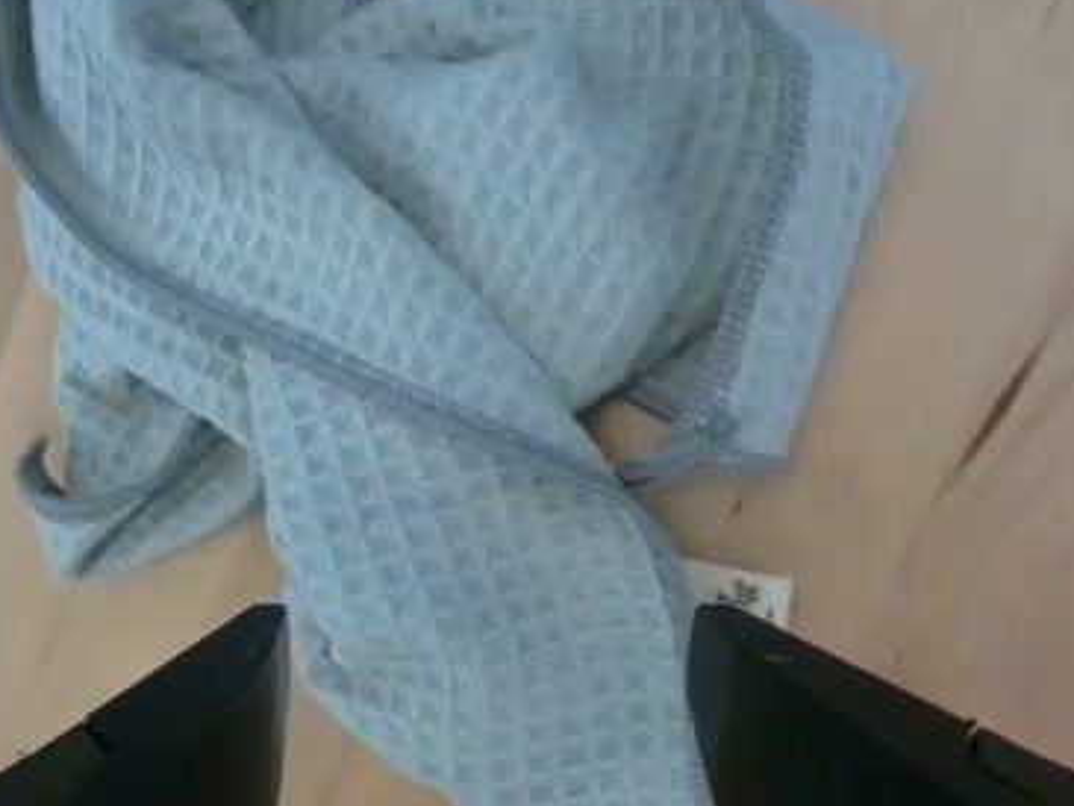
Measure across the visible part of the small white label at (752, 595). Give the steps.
Actual span ≈ 2.1 cm
Edge pixels: (692, 584), (790, 603)
Span in pixels = sqrt((790 - 692)^2 + (603 - 584)^2) = 100 px
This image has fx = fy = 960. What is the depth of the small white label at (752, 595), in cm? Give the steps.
Depth = focal length * actual span / span in pixels = 960 * 2.1 / 100 = 20.2 cm
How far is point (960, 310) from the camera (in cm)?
19.9
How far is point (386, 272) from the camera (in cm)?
21.0
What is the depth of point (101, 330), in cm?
25.2
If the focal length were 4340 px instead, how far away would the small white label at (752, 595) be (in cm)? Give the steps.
Depth = focal length * actual span / span in pixels = 4340 * 2.1 / 100 = 91.1 cm
